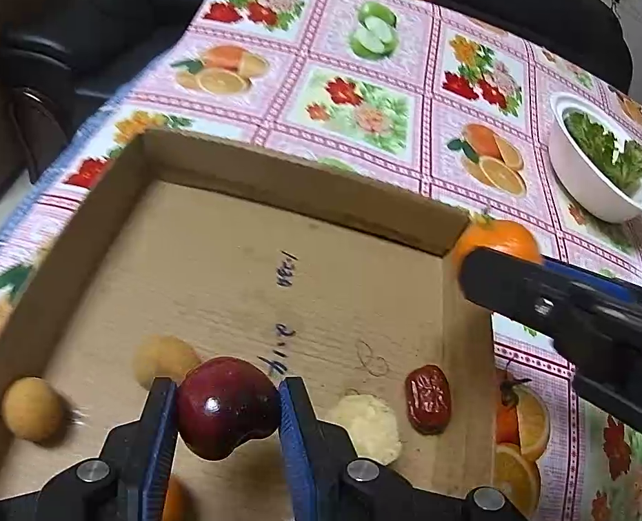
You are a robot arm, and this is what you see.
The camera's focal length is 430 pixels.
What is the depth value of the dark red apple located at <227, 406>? Roughly 10.2 cm.
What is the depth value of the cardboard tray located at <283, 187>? Roughly 24.4 cm.
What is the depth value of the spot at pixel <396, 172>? Roughly 30.5 cm.
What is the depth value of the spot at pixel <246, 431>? Roughly 10.6 cm.
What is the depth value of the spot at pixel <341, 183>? Roughly 23.8 cm.
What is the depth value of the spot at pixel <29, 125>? Roughly 101.8 cm.
